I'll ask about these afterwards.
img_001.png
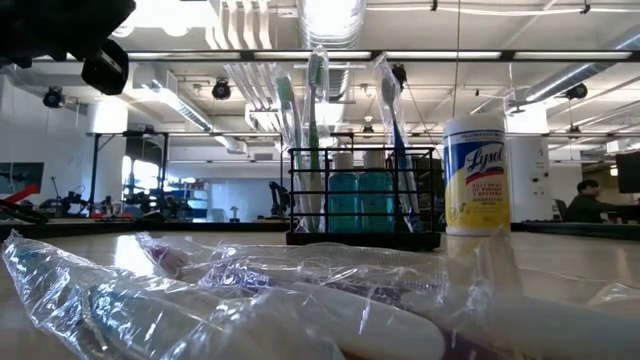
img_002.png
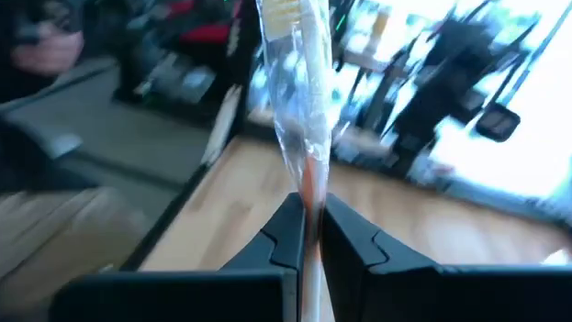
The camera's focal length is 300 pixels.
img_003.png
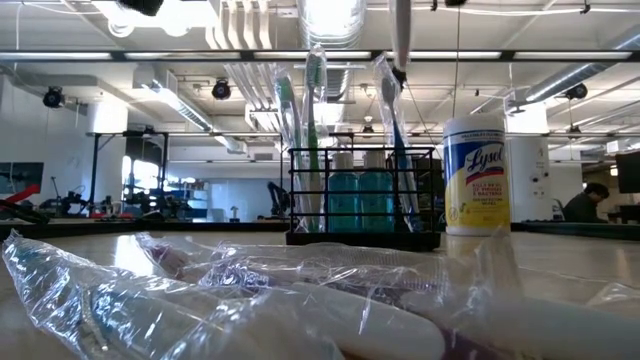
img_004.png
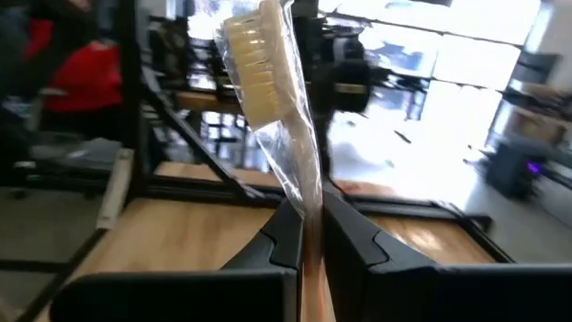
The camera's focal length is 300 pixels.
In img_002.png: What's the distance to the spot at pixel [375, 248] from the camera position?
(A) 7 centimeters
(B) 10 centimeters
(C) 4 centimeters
(A) 7 centimeters

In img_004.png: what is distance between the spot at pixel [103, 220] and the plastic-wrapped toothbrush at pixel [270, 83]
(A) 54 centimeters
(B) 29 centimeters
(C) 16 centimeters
(A) 54 centimeters

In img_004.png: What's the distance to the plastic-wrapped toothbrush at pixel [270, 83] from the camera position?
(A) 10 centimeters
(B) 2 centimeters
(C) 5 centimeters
(A) 10 centimeters

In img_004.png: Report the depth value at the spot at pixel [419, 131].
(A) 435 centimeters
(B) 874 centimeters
(A) 435 centimeters

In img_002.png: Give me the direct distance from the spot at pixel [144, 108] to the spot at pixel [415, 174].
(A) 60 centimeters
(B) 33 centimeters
(A) 60 centimeters

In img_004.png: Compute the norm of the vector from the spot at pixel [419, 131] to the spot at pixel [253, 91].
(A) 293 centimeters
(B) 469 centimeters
(B) 469 centimeters

